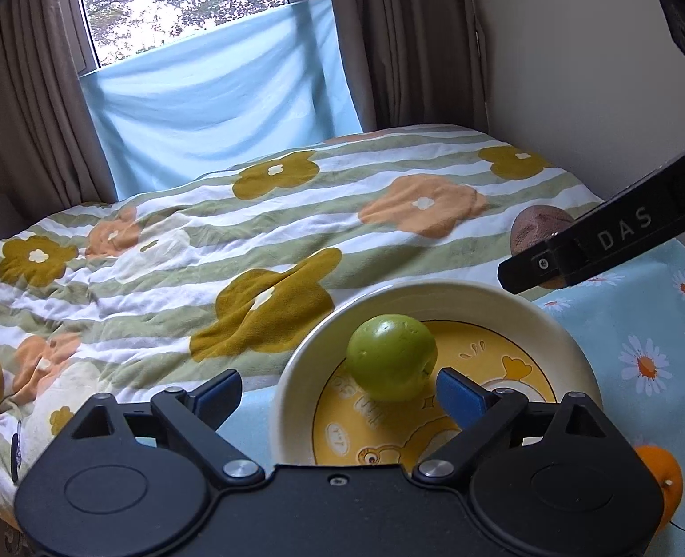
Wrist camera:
- So how much further back is point (465, 371) than point (572, 414), then?
[1] 13.3 centimeters
[2] 29.9 centimeters
[3] 19.9 centimeters
[4] 44.8 centimeters
- [1]
- So how much further back is point (202, 63) than point (198, 274), then?
[1] 19.0 centimeters
[2] 37.2 centimeters
- [2]
- So how much further back is point (101, 183) than point (418, 392), then?
[1] 95.5 centimeters
[2] 56.1 centimeters
- [1]
- What's the range from the camera to point (173, 112)?
[1] 33.9 centimeters
[2] 18.5 centimeters
[3] 114.1 centimeters
[4] 62.2 centimeters
- [3]
